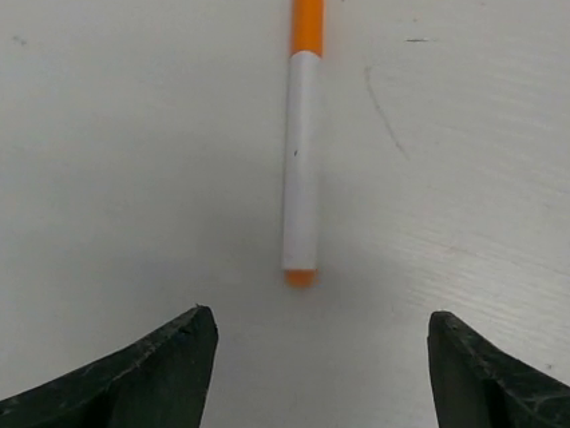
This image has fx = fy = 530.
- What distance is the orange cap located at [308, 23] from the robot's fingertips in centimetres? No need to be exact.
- The distance separating the orange cap located at [308, 23] from the fingertips is 13 cm.
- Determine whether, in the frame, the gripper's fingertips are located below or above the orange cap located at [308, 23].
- In the frame, the gripper's fingertips are below the orange cap located at [308, 23].
